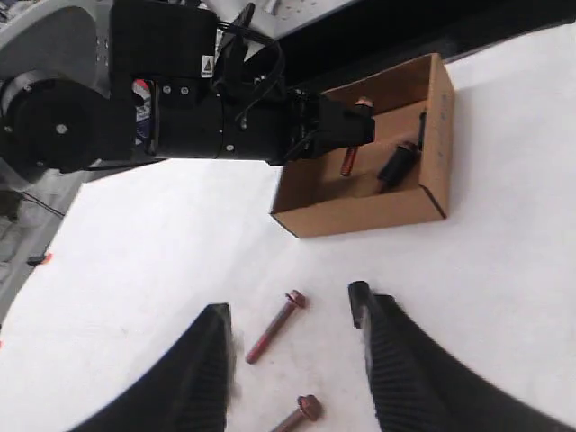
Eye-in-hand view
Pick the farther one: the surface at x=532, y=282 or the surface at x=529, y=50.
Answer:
the surface at x=529, y=50
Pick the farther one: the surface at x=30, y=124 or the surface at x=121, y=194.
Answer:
the surface at x=121, y=194
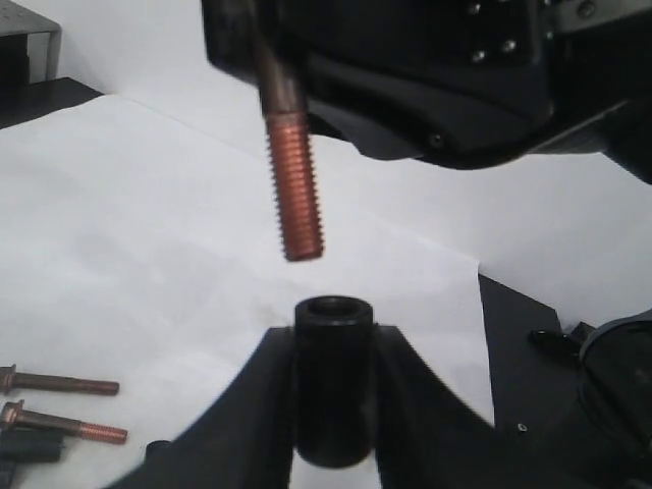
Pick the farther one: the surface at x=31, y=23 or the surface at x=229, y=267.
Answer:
the surface at x=31, y=23
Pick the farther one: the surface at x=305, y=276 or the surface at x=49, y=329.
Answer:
the surface at x=305, y=276
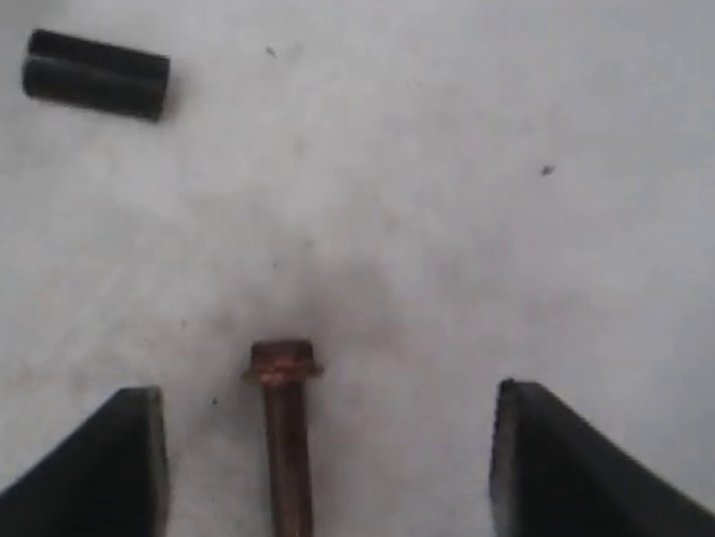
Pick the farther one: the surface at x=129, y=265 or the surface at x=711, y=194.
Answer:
the surface at x=711, y=194
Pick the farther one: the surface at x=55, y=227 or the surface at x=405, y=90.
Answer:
the surface at x=405, y=90
